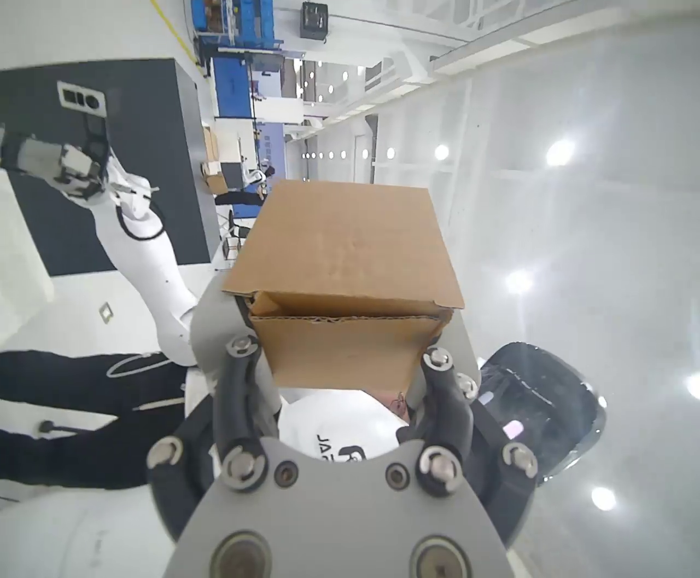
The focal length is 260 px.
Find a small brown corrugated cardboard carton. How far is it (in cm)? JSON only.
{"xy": [346, 273], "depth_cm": 9.5}
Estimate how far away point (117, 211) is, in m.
0.398
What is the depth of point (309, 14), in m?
4.899
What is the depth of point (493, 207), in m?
5.468
